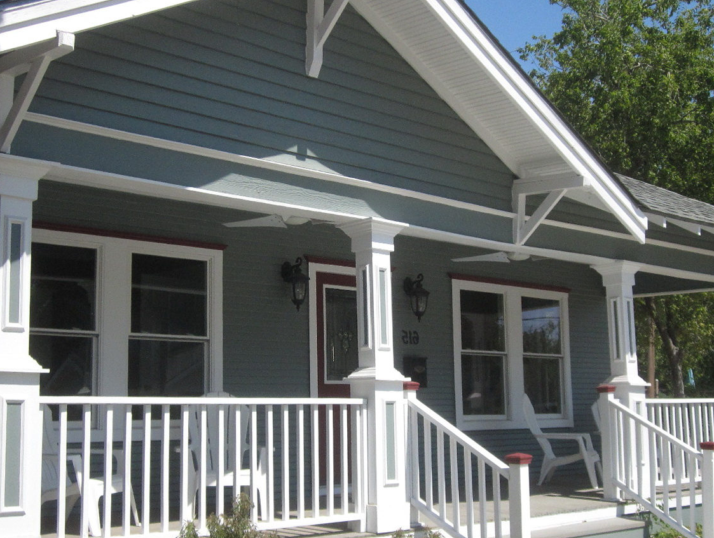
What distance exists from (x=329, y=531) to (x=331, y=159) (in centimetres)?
266

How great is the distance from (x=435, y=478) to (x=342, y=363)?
1.98 meters

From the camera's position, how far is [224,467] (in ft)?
22.3

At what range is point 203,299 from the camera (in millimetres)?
8039

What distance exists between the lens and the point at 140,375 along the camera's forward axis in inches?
296

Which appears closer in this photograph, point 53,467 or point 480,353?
point 53,467

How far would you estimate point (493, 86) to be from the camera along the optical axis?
24.2 ft

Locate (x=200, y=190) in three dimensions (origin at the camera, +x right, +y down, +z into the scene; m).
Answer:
(-1.01, -0.51, 5.87)

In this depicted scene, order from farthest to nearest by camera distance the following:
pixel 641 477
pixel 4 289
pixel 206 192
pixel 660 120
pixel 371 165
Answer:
pixel 660 120
pixel 641 477
pixel 371 165
pixel 206 192
pixel 4 289

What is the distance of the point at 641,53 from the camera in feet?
61.7

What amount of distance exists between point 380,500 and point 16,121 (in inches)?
136

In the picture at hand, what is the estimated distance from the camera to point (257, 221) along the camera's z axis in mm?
7933

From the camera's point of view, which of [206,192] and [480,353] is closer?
[206,192]

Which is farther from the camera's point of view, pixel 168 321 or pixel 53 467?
pixel 168 321

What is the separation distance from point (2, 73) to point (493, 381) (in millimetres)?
7138

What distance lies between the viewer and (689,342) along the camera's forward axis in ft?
69.6

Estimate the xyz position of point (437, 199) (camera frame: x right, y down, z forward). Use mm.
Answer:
(650, -562, 7410)

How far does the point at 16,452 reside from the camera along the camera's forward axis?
4716 millimetres

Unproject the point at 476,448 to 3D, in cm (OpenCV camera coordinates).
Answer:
(82, 124, 626)

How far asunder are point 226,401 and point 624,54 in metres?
15.7

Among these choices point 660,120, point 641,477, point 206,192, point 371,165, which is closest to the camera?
point 206,192

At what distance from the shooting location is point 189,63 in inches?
233

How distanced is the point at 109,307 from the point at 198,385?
109 cm
